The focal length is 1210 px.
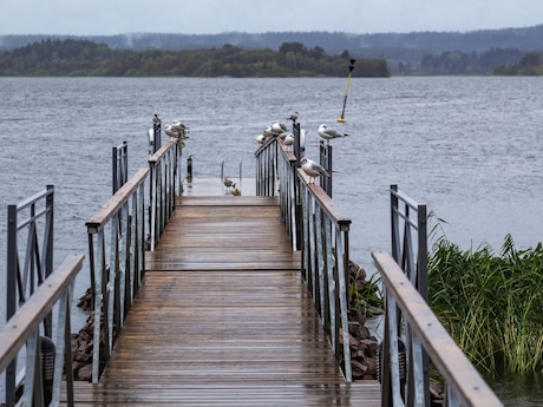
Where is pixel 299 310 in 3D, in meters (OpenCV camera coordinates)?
(0.21, 0.80, 9.05)

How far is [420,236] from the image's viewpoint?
578cm

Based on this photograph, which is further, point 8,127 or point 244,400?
point 8,127

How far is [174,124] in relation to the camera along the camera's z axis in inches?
793

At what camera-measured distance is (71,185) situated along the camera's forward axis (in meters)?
41.1

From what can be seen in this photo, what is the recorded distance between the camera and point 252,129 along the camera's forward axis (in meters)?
73.7

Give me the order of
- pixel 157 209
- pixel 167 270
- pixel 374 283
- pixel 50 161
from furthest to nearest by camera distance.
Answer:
1. pixel 50 161
2. pixel 374 283
3. pixel 157 209
4. pixel 167 270

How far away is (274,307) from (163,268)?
2079 millimetres

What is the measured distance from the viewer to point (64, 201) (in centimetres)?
3629

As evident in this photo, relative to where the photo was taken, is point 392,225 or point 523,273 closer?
point 392,225

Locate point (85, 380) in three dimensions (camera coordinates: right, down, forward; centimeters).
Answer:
(-112, 106, 732)

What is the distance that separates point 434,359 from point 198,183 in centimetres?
2727

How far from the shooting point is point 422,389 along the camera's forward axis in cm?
442

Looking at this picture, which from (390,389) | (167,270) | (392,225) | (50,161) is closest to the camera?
(390,389)

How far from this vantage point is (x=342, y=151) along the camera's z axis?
57941 millimetres

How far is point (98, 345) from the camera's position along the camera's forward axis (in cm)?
705

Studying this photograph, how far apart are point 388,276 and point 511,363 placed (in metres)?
7.81

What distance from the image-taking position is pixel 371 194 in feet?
128

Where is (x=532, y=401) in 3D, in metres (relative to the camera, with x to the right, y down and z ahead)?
(2.64, 2.00, 12.19)

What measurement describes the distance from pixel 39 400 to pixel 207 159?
48.6 meters

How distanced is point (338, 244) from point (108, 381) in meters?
1.57

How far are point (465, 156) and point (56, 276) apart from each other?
5130 cm
